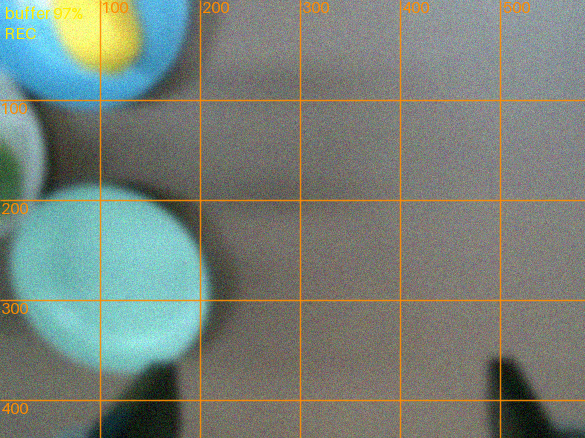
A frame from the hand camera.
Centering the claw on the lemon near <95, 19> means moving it 19.9 centimeters to the left and 15.1 centimeters up.
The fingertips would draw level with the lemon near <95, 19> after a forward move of 26.4 centimeters.
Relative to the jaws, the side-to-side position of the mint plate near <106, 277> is 24.9 centimeters to the left.
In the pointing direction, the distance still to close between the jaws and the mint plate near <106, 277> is 35.6 centimeters.
